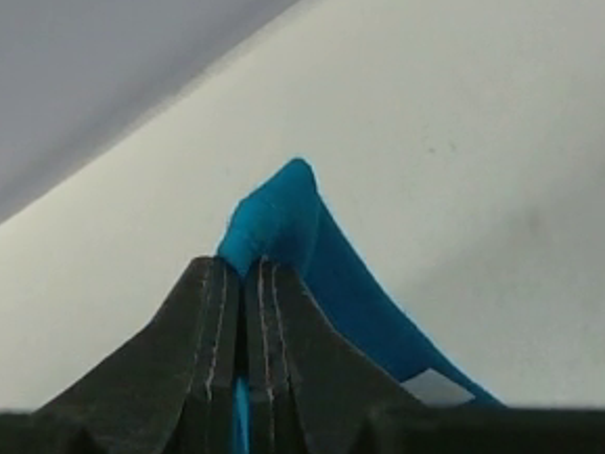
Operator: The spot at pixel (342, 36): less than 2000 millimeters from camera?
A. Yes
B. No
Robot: A
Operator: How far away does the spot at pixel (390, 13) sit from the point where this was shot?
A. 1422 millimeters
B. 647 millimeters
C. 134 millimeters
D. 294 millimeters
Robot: B
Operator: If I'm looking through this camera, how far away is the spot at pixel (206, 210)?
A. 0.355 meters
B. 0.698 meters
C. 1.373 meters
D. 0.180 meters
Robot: B
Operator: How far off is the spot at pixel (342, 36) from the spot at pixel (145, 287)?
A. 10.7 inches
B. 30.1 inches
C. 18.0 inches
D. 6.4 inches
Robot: A
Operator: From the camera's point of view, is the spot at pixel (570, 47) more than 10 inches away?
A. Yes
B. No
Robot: A
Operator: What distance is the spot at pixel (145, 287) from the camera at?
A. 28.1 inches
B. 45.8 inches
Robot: A
